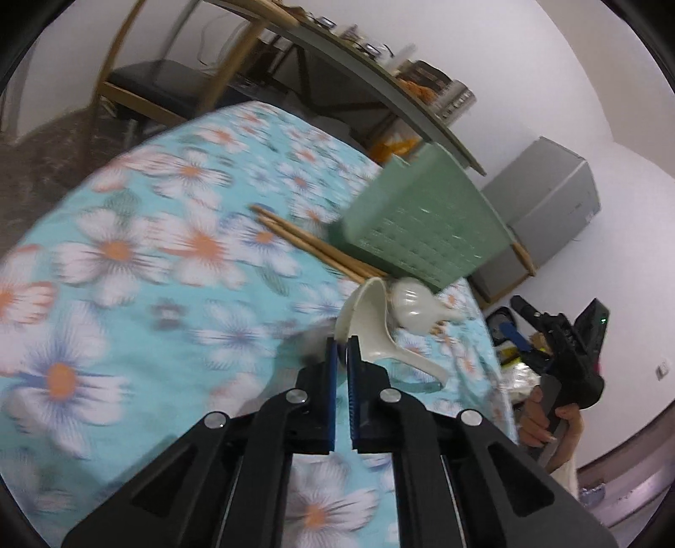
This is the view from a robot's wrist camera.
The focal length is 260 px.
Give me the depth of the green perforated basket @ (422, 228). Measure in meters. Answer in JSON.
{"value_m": 0.239}
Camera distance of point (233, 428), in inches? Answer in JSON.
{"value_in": 2.5}
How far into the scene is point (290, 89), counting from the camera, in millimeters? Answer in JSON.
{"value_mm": 1287}
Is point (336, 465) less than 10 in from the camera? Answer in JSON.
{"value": true}
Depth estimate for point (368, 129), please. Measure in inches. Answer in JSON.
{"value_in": 58.7}
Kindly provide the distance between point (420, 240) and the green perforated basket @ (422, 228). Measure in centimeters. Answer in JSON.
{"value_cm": 1.9}
